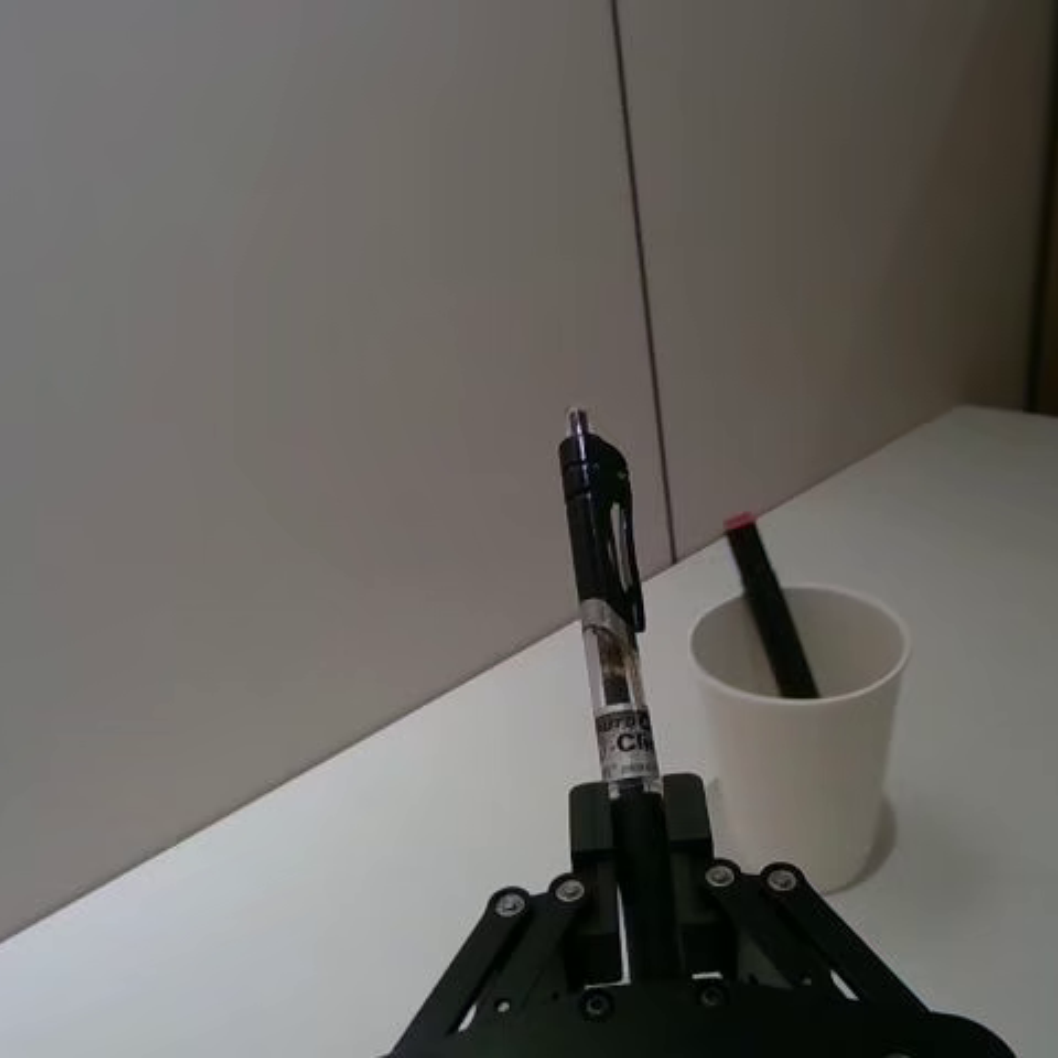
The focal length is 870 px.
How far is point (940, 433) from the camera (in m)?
0.849
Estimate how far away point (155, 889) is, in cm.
41.0
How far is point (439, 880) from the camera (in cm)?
39.9
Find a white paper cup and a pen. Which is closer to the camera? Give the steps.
White paper cup: pixel (803, 761), depth: about 32.8 cm
Pen: pixel (591, 463), depth: about 19.9 cm
Comparison: 19.9 < 32.8
Closer: pen
